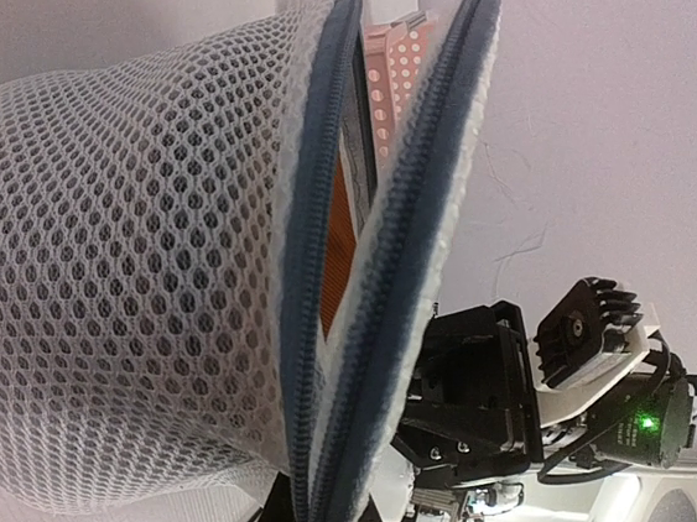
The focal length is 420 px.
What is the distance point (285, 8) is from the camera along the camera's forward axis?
283 mm

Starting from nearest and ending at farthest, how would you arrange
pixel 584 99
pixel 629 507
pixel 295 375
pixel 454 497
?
pixel 295 375, pixel 584 99, pixel 454 497, pixel 629 507

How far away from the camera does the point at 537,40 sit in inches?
23.84

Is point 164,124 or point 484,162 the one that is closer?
point 164,124

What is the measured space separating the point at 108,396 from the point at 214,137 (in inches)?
2.34

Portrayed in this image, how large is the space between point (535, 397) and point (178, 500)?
225mm

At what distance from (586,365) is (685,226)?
66.1 centimetres

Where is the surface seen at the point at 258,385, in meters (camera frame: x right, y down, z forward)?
(-0.016, 0.023, 0.074)

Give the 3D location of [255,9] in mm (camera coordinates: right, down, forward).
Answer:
(-62, -174, 252)

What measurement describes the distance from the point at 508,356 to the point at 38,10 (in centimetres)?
27.4

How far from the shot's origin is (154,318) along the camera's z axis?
0.241 feet

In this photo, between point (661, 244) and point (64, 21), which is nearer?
point (64, 21)

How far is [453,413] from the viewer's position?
0.19m

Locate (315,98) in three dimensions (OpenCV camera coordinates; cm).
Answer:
(-0.6, -2.8, 7.0)

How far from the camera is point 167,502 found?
0.22 m

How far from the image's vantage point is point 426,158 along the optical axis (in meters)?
0.06

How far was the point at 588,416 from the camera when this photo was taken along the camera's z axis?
0.22m

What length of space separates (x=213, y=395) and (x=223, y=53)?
0.07 metres

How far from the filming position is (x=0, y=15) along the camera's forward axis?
0.10 metres

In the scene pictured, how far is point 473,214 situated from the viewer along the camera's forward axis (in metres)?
0.73

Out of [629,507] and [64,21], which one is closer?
[64,21]

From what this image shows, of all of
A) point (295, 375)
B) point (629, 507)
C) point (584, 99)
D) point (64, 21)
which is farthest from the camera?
point (629, 507)

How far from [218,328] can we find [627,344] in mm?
155
